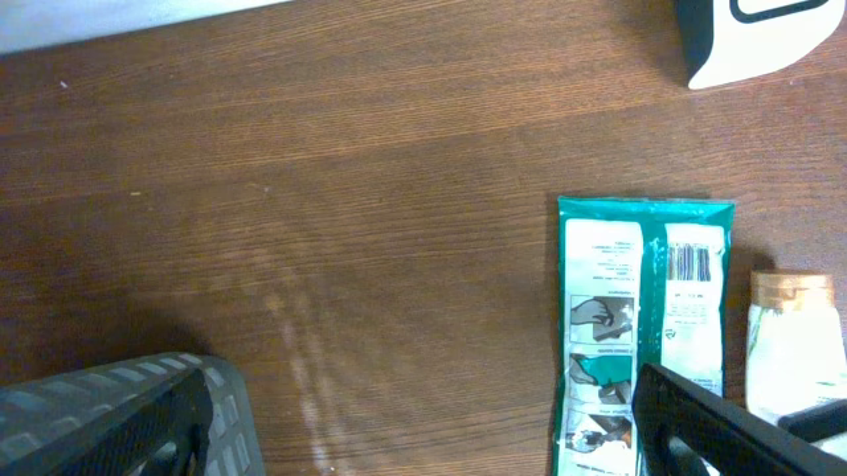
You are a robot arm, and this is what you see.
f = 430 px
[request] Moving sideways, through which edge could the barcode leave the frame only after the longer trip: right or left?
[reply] left
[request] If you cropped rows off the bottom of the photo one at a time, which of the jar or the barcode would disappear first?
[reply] the jar
